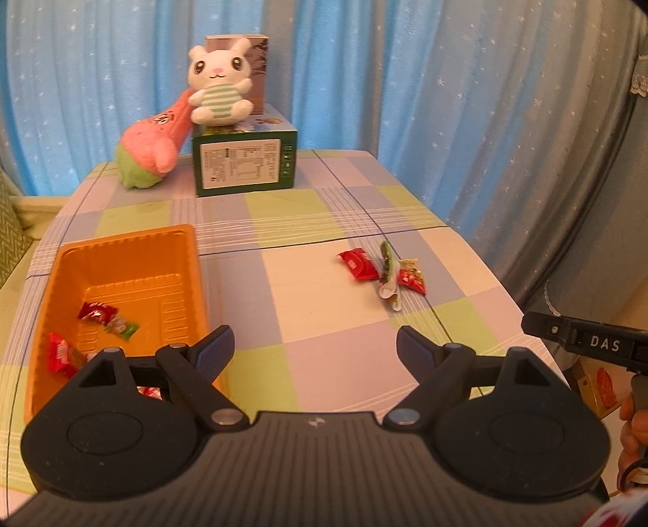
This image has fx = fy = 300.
Camera distance of the pink plush at (152, 148)?
20.4 inches

Which one is farther, camera-wise: the orange tray at (130, 251) or the green box at (245, 162)?
The green box

Less than 20 inches between the lens and the red candy at (95, 313)? Reply YES or NO.
YES

